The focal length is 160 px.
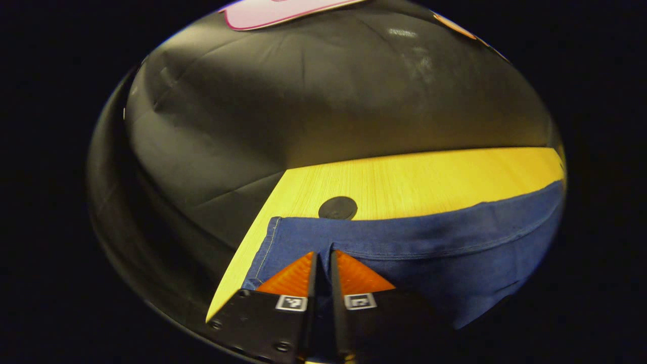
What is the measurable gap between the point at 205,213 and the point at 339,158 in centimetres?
39.4

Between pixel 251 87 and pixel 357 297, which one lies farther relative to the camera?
pixel 251 87

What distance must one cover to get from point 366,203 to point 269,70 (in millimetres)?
283

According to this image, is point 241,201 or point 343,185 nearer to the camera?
point 343,185

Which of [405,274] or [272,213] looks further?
[272,213]

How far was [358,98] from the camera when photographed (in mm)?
217

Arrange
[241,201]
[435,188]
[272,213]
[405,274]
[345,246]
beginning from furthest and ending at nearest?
1. [241,201]
2. [272,213]
3. [435,188]
4. [345,246]
5. [405,274]

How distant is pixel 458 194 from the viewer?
6.76 inches

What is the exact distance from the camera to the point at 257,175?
0.362 meters

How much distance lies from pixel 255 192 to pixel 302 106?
255mm

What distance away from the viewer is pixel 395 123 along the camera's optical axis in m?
0.241

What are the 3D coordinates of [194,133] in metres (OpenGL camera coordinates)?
(-0.297, 0.134, -0.268)

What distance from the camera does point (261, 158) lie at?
338mm

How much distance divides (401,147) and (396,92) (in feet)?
0.400

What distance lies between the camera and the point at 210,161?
12.25 inches

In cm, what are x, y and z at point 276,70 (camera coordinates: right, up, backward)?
(-7.4, 20.6, -18.8)

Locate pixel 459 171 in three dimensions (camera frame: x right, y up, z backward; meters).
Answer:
(0.235, 0.027, -0.206)

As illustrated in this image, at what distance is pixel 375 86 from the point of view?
194 millimetres

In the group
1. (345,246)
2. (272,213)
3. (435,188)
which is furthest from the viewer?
(272,213)

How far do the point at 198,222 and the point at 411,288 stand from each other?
512 millimetres

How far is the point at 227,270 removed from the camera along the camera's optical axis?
6.80 inches

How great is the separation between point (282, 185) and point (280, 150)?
0.083m

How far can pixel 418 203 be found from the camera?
18.8 cm
